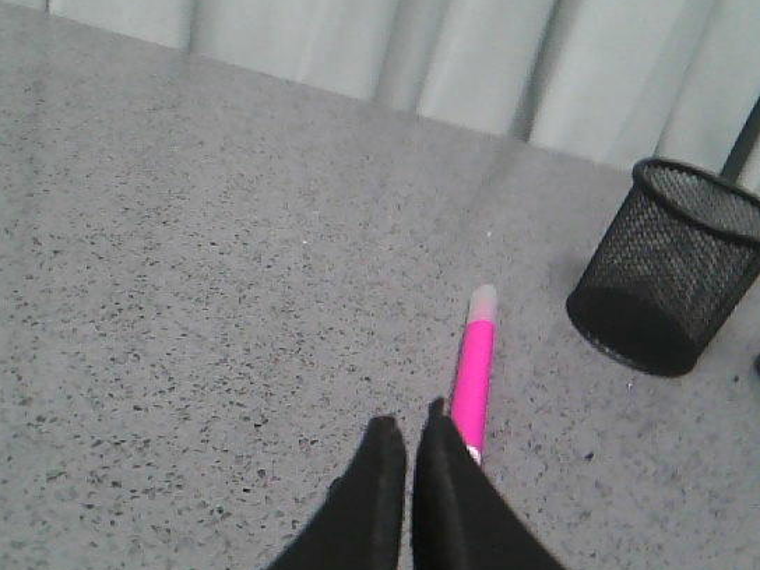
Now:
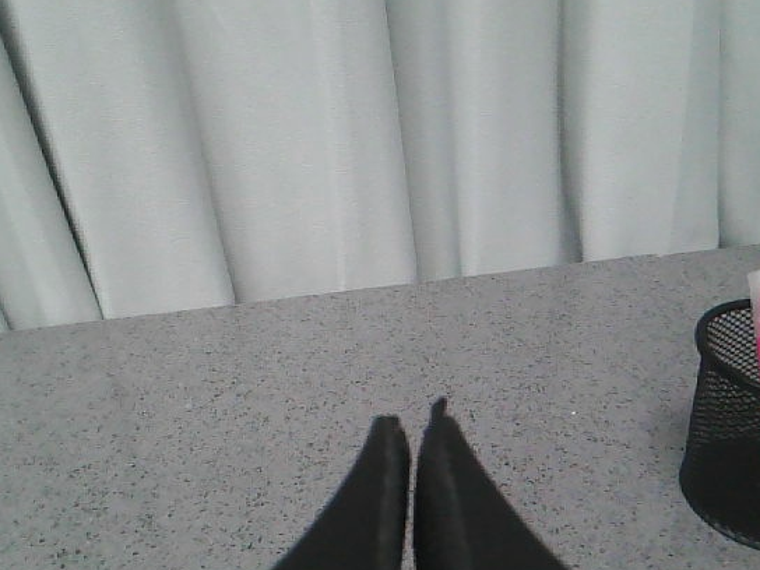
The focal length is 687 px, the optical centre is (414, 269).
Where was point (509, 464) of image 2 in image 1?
[423, 247]
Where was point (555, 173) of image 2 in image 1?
[535, 46]
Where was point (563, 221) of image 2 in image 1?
[524, 98]
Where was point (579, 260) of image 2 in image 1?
[525, 139]
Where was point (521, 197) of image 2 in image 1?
[497, 55]
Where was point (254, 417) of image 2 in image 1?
[190, 137]
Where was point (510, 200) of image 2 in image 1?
[487, 53]
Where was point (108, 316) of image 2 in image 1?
[53, 11]
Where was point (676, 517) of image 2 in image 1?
[556, 322]
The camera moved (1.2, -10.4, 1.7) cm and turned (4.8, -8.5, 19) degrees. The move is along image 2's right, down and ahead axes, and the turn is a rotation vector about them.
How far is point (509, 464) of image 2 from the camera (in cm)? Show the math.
Same point in image 1: (423, 247)
Lens distortion: small
Without the rotation = (423, 247) rotated by (-4.8, 8.5, -19) degrees = (526, 285)
Disparity in y = 285 − 464 = -179 px
Pixels from centre = 285 − 269 = 16 px
Depth = (focal length × move down − pixels from centre × move ahead) ÷ disparity = (687 × (-10.4) − 16 × 1.7) ÷ (-179) = (-7144.8 − 27.2) ÷ (-179) = -7172 ÷ (-179) = 40.1 cm
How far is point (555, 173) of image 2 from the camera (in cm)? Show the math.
Same point in image 1: (535, 46)
Lens distortion: small
Without the rotation = (535, 46) rotated by (-4.8, 8.5, -19) degrees = (566, 58)
Disparity in y = 58 − 173 = -115 px
Pixels from centre = 58 − 269 = -211 px
Depth = (focal length × move down − pixels from centre × move ahead) ÷ disparity = (687 × (-10.4) − (-211) × 1.7) ÷ (-115) = (-7144.8 − (-358.7)) ÷ (-115) = -6786.1 ÷ (-115) = 59.0 cm
